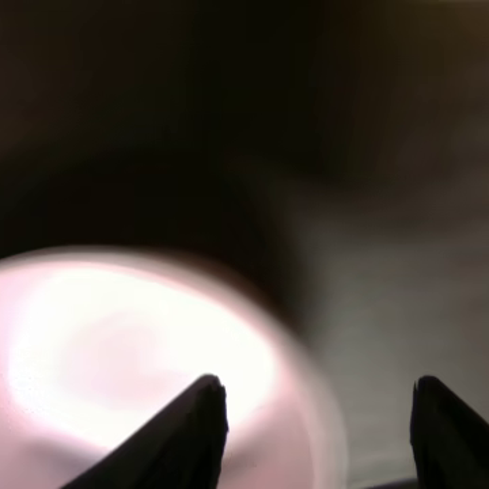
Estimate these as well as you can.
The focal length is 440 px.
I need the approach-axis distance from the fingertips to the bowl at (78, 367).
Around 1.8 in to go.
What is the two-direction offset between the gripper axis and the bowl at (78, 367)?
Shift 3.1 in to the left and 1.2 in down.
